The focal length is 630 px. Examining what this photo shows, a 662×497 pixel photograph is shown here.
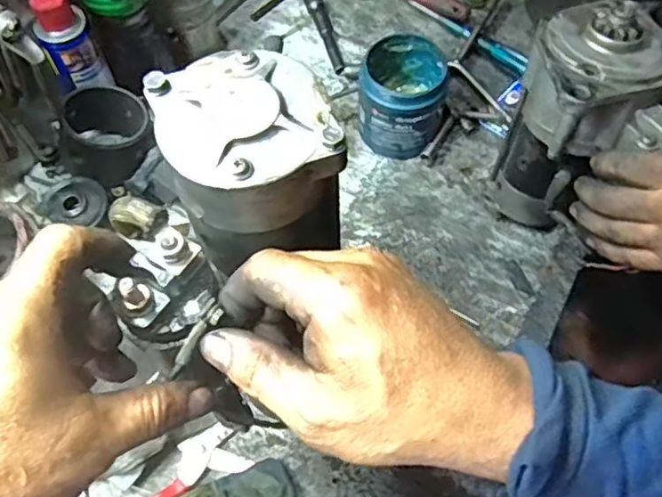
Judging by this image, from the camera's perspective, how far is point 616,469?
0.855 feet

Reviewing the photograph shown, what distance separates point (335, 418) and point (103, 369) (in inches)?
5.21

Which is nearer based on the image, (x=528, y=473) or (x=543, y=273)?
(x=528, y=473)

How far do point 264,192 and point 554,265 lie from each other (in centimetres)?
45.1

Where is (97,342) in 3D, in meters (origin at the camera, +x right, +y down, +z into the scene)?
(-0.114, 0.046, 0.310)

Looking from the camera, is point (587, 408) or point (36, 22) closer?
point (587, 408)

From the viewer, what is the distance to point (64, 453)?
0.236 meters

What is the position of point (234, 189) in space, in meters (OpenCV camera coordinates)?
(-0.041, -0.025, 0.271)

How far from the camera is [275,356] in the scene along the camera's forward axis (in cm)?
27.1

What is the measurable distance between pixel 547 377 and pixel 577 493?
0.164ft

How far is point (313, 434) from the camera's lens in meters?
0.258

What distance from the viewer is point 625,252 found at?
505 millimetres

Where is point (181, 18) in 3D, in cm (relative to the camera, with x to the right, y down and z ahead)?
(-16.3, -25.1, 69.1)

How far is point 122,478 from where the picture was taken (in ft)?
1.816

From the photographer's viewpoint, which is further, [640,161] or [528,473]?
[640,161]

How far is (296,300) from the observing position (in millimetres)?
260

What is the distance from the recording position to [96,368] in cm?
31.7

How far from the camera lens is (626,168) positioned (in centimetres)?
47.1

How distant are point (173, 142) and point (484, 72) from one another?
581 mm

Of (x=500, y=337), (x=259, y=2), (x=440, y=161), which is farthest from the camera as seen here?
(x=259, y=2)

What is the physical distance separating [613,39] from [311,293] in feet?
1.177

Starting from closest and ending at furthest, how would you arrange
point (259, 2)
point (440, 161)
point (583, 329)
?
point (440, 161), point (259, 2), point (583, 329)

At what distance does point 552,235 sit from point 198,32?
44.5cm
